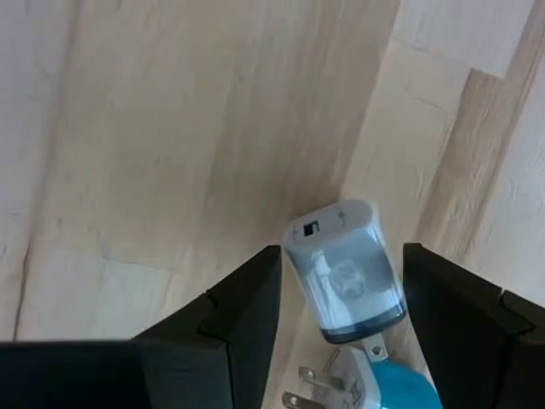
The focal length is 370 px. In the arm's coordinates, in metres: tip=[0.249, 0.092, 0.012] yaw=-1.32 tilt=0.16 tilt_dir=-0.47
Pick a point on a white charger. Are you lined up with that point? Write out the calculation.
White charger: pixel (337, 270)
Going straight down, the gripper lands at: (350, 263)
Error right in the image ~ -0.004 m
Error up in the image ~ -0.002 m
Image right, in the arm's axes = (cos(yaw), sin(yaw)) = (cos(-1.32), sin(-1.32)) = (0.248, -0.969)
Image up, in the arm's axes = (-sin(yaw), cos(yaw)) = (0.969, 0.248)
Move = error right * image right + error up * image up = -0.004 * (0.248, -0.969) + (-0.002) * (0.969, 0.248) = (-0.003, 0.003) m
New position = tip + move = (0.249, 0.092) + (-0.003, 0.003) = (0.246, 0.095) m
Distance to move = sqrt((-0.003)**2 + 0.003**2) = 0.004 m
Lined up (within 0.02 m)? 0.004 < 0.02, so yes
